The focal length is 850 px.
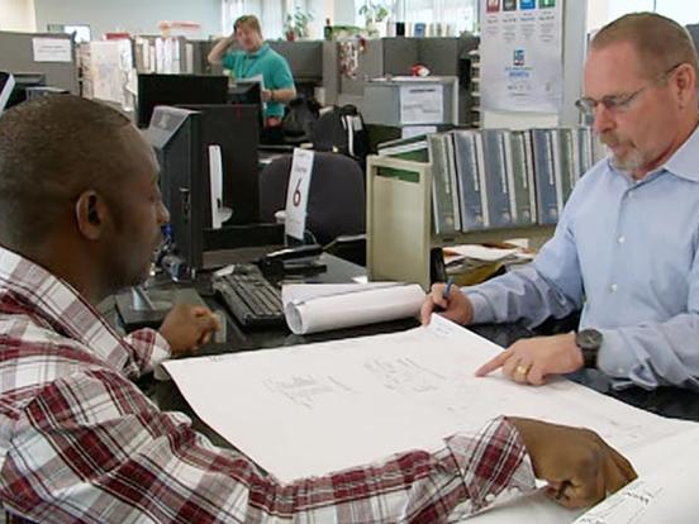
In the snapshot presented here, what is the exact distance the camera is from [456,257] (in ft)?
6.92

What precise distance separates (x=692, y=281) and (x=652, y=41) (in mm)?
414

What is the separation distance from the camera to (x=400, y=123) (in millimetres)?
3726

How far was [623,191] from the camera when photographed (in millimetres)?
1534

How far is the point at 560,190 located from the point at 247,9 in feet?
40.6

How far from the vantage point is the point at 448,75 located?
5.07 metres

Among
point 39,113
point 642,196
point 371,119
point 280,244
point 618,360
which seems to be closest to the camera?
point 39,113

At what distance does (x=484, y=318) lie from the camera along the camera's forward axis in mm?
1496

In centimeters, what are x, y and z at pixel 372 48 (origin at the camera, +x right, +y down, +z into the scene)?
(15, -138, 549)

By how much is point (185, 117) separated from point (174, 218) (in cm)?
23

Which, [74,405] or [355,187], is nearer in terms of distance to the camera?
[74,405]

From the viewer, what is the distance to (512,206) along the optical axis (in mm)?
1967

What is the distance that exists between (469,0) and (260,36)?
2989mm

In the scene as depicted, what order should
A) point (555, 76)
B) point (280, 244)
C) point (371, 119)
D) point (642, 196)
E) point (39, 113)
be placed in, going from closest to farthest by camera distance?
point (39, 113) < point (642, 196) < point (280, 244) < point (555, 76) < point (371, 119)

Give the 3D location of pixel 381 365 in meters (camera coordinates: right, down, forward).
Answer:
(0.05, 0.15, 1.20)

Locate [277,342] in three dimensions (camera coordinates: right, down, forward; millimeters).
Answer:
(-117, 132, 1395)

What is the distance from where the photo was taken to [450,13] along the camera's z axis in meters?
8.40

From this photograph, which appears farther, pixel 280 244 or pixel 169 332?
pixel 280 244

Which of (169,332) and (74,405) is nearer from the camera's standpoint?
(74,405)

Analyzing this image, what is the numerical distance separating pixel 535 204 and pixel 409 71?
354 centimetres

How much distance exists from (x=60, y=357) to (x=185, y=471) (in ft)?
0.44

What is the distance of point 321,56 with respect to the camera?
621 cm

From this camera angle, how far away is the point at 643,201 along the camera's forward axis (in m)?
1.49
